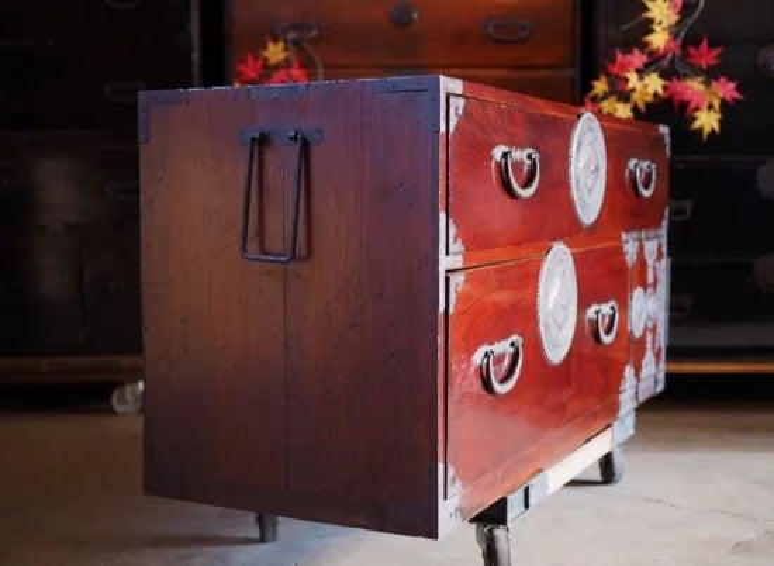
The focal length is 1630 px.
What distance is the wooden drawer at (528, 362) from the camera at? Roughly is fine. Answer: It's about 2.2 m away.
i need the depth for the antique wooden chest at (389, 292)
Roughly is fine. Answer: 2.0 m.
Report the depth value at the point at (650, 354). Roughly is fine. Answer: It's 2.7 m away.
